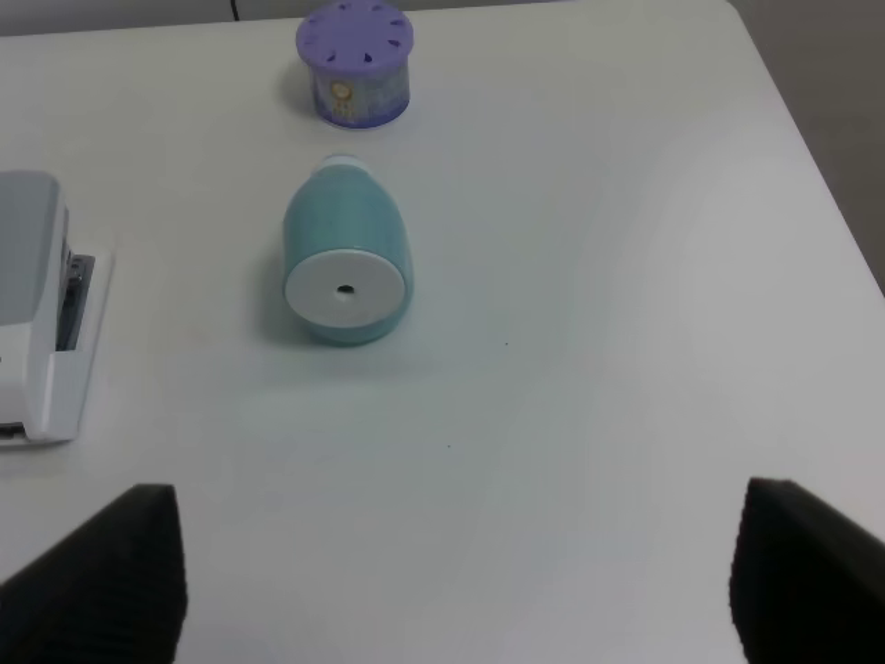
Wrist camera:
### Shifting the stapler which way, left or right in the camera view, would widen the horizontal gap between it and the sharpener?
left

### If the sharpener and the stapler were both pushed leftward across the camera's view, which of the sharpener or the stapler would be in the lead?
the stapler

